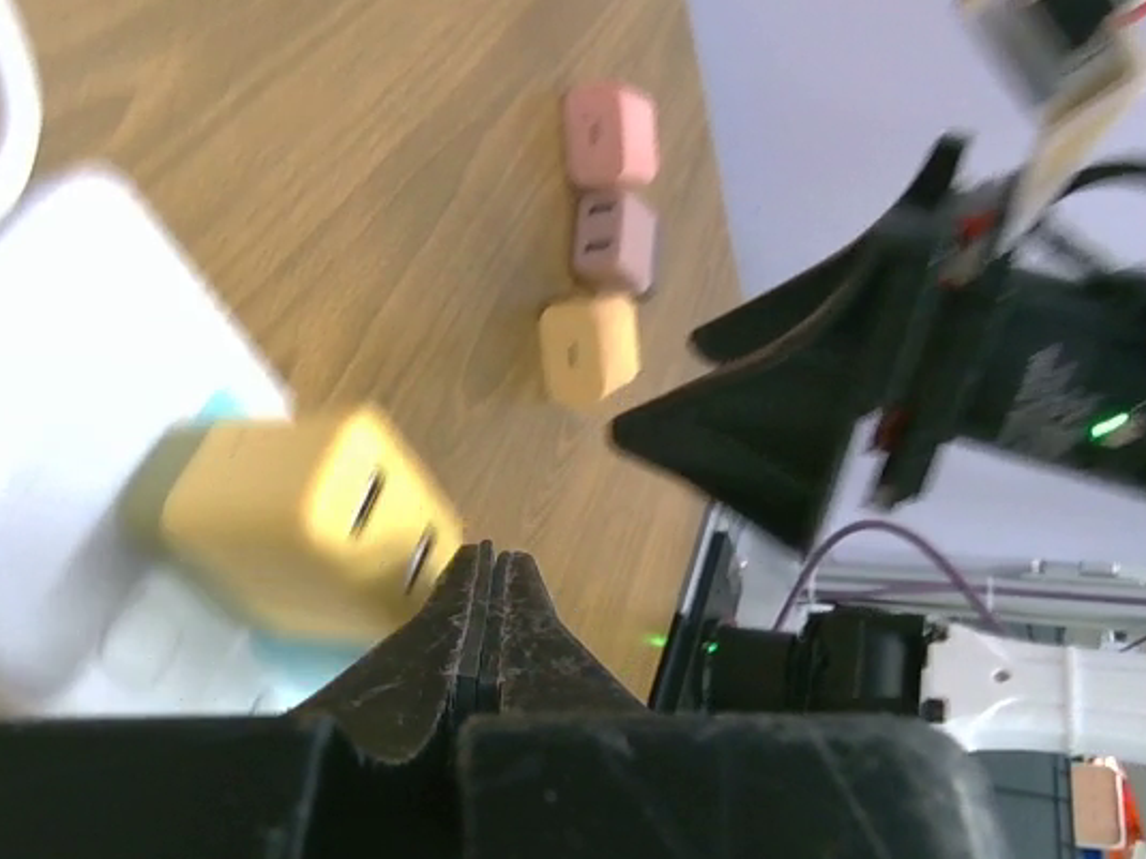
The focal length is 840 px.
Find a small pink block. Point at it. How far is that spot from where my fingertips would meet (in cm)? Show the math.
Where the fingertips would meet: at (495, 562), depth: about 14.9 cm
Small pink block: at (611, 116), depth: about 36.3 cm
Forward = object depth - fingertip depth = 36.3 - 14.9 = 21.4 cm
Right of the fingertips: about 4.2 cm
Down from the fingertips: about -17.0 cm
Total distance = sqrt(forward^2 + right^2 + down^2) = sqrt(21.4^2 + 4.2^2 + (-17.0)^2) = 27.7 cm
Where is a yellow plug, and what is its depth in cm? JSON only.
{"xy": [311, 521], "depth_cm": 12.6}
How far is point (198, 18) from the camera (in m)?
0.193
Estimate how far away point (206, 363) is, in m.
0.160
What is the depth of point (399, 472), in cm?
14.3
